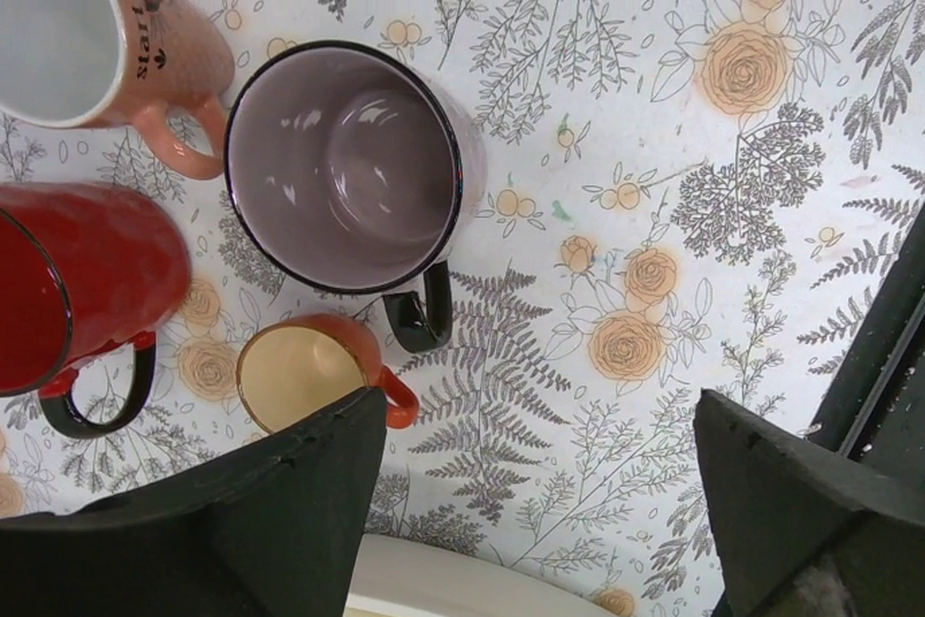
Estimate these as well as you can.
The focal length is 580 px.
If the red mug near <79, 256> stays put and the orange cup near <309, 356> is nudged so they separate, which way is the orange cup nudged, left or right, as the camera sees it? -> Right
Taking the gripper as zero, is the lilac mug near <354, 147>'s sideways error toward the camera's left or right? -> Left
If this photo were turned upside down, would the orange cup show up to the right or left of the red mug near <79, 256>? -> Left
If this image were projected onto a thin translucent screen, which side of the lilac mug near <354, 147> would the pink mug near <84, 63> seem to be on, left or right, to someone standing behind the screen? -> Right
